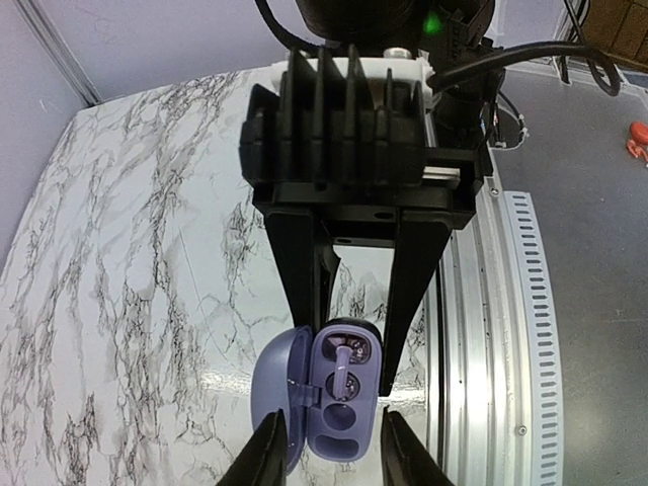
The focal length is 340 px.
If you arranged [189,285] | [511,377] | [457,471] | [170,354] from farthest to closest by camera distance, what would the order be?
[189,285] > [170,354] > [511,377] > [457,471]

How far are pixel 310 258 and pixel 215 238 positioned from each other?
29.7cm

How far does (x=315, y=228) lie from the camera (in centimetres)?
13.2

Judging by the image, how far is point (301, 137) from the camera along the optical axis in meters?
0.058

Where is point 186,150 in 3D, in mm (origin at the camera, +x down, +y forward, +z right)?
(-150, 470, -216)

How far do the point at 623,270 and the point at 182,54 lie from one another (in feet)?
2.692

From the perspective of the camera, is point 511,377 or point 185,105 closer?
point 511,377

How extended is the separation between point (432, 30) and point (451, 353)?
10.94 inches

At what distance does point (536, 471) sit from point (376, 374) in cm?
28.2

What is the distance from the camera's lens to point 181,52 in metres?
0.559

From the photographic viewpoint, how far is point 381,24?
0.424 feet

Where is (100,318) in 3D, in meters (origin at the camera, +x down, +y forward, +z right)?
(0.088, 0.366, -0.295)

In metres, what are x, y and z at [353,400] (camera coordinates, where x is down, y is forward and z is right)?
(0.058, 0.122, 0.009)

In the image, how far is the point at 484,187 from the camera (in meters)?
0.390

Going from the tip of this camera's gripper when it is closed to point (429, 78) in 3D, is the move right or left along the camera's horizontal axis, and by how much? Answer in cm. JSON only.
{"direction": "right", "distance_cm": 2.6}

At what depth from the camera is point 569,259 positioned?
1.103ft

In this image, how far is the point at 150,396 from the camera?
31.9 cm

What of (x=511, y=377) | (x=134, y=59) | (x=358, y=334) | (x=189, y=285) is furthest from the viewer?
(x=134, y=59)

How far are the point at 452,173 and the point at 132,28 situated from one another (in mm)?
700

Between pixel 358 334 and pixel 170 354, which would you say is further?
pixel 170 354

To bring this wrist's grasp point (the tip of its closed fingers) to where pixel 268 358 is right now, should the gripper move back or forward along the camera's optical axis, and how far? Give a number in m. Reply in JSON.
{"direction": "forward", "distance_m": 0.018}

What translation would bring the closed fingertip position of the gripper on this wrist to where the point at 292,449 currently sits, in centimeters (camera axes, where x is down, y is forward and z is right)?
(2.1, 2.0, -1.5)

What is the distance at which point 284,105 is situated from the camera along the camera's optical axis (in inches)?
2.18

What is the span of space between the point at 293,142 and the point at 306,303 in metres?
0.086

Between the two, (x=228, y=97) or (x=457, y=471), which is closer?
(x=457, y=471)

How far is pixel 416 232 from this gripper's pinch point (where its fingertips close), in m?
0.073

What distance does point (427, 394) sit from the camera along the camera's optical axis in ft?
0.970
